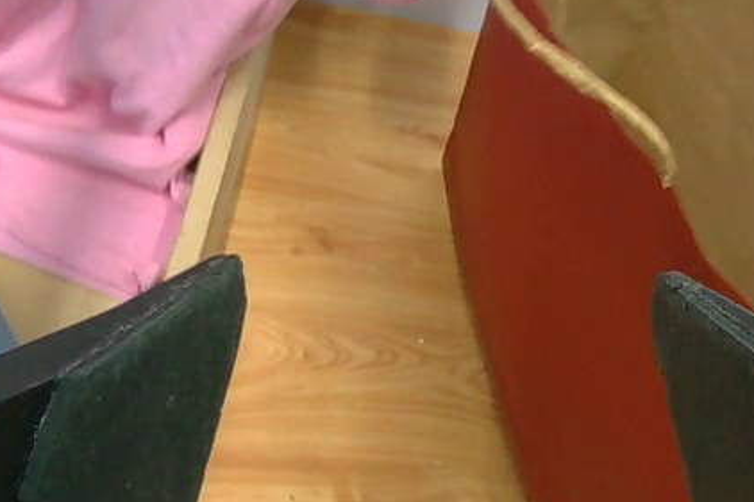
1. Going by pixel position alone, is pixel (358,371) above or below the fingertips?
In the photo, pixel (358,371) is below the fingertips.
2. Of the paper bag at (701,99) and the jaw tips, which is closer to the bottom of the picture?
The jaw tips are closer to the bottom edge than the paper bag at (701,99).
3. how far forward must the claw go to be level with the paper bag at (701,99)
Something like 24.3 centimetres.
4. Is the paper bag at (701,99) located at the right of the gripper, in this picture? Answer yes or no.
Yes
